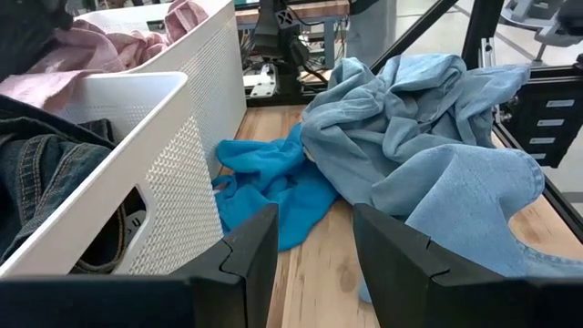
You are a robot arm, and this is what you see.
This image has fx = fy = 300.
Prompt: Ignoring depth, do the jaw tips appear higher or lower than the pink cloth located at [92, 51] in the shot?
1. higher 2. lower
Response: 2

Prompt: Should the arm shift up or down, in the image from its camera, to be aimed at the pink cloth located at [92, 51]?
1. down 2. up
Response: 2

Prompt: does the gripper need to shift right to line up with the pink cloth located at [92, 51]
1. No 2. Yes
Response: 1

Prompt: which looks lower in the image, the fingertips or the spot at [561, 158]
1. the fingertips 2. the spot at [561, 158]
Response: 1

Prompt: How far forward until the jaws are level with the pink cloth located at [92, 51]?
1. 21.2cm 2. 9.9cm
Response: 1

